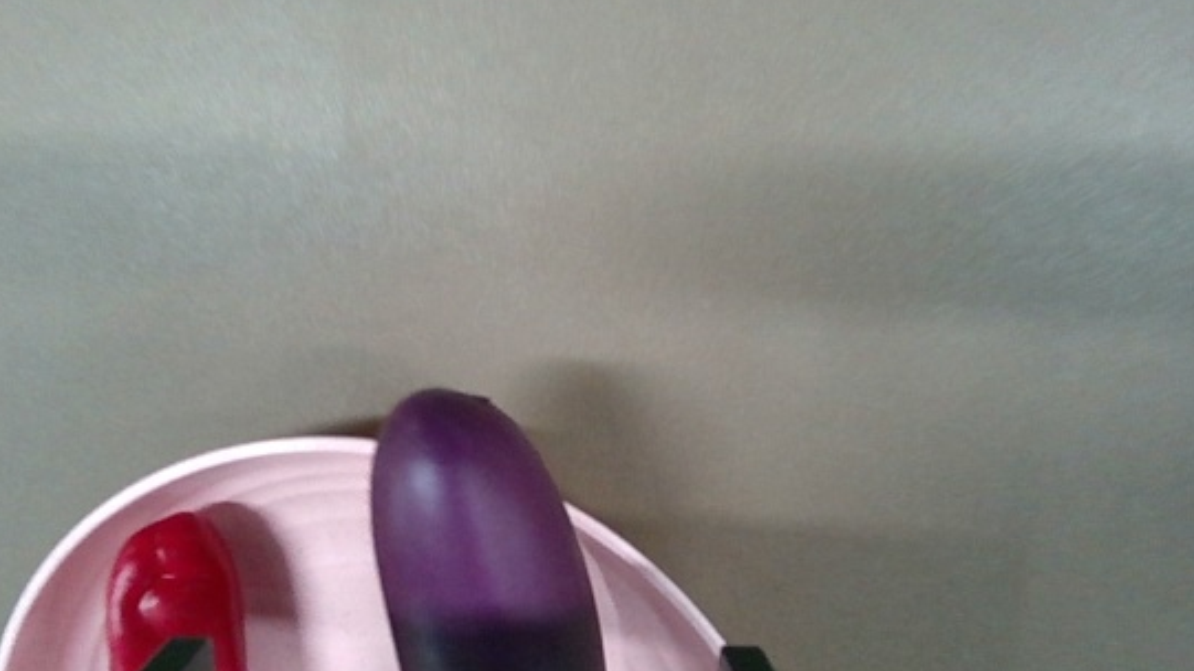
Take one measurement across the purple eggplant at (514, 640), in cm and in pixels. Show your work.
True span ≈ 3.6 cm
Edges: (397, 657), (598, 628)
Span in pixels = √((598 - 397)² + (657 - 628)²) = 203 px
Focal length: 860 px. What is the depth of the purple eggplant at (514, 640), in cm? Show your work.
Depth = focal length × true span / span in pixels = 860 × 3.6 / 203 = 15.3 cm
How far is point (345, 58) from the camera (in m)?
0.188
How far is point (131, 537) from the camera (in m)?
0.192
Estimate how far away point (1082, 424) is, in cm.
17.8
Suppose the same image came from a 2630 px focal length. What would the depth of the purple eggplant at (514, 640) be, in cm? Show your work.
Depth = focal length × true span / span in pixels = 2630 × 3.6 / 203 = 46.6 cm
